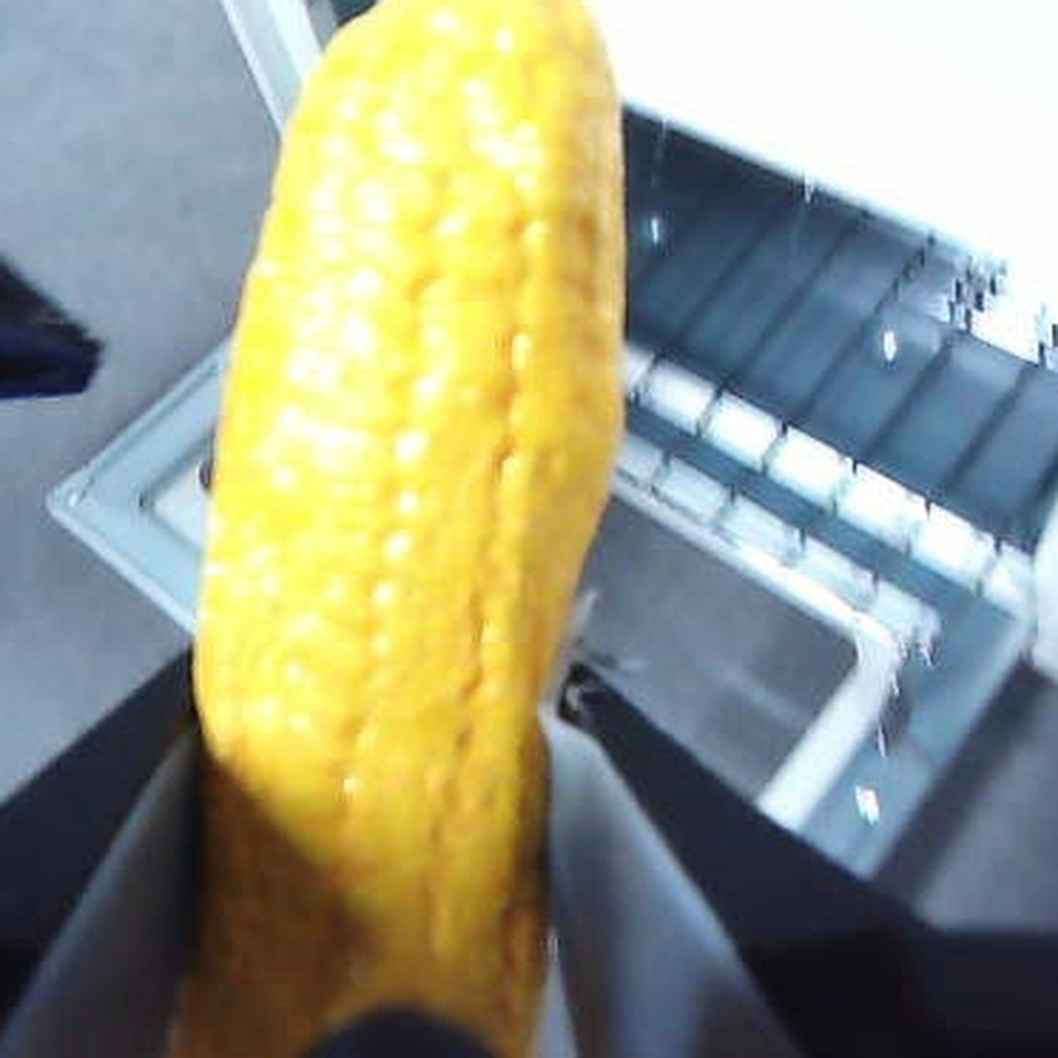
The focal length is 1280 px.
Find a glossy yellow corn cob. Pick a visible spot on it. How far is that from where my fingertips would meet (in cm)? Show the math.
Where the fingertips would meet: at (376, 681), depth ≈ 13.4 cm
Glossy yellow corn cob: at (413, 496), depth ≈ 10.0 cm
Ahead = object depth - fingertip depth = 10.0 - 13.4 = -3.4 cm
Right of the fingertips ≈ 0.3 cm
Down from the fingertips ≈ -2.1 cm
Total distance = √(ahead² + right² + down²) = √((-3.4)² + 0.3² + (-2.1)²) = 4.0 cm
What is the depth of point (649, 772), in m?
0.102
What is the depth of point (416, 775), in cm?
10.1
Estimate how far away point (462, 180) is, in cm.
10.1
